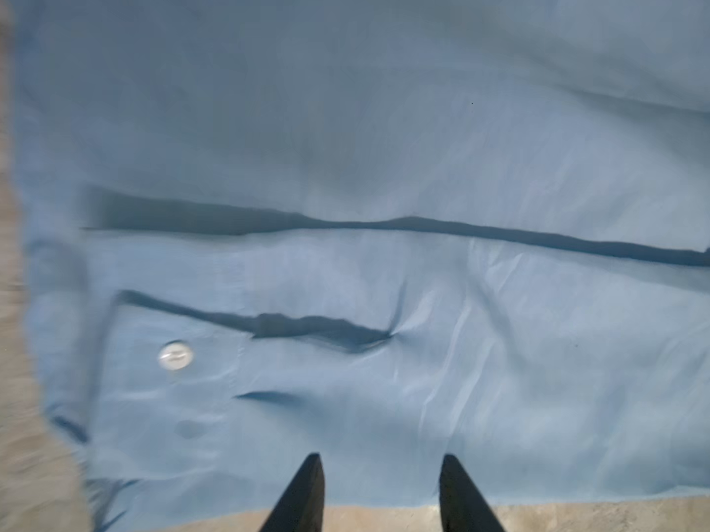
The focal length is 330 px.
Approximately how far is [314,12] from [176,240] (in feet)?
0.36

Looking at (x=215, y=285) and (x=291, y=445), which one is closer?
(x=215, y=285)

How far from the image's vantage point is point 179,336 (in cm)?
16.3

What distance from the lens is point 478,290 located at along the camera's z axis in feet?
0.59

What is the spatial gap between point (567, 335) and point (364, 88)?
17.6cm

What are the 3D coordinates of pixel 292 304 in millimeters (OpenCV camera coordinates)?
(-30, 18, 166)

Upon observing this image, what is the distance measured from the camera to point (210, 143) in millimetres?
151

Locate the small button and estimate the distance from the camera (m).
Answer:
(175,356), 0.161 m

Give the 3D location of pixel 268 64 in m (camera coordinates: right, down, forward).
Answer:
(-0.036, -0.079, 0.147)

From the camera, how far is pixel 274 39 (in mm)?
146

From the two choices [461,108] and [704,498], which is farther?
[704,498]

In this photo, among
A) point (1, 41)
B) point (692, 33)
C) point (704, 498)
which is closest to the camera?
point (1, 41)

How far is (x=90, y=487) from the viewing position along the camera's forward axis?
0.18 metres

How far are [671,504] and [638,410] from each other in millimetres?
127

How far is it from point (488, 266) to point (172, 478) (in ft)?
0.66

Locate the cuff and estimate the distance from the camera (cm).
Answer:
(199, 385), 16.9 cm

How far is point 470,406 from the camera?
0.642 ft

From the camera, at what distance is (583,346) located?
198 mm

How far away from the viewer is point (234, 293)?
16.2cm
